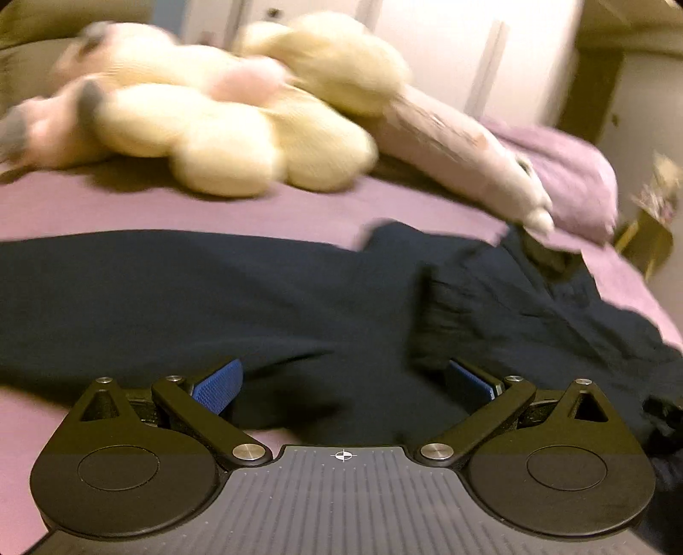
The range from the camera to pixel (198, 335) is 0.184 m.
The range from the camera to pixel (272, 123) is 0.439 m.
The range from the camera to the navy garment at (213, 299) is 0.208 m.
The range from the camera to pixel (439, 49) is 1.500 m.
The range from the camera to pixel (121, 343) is 0.165 m.
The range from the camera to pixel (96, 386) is 0.074 m.
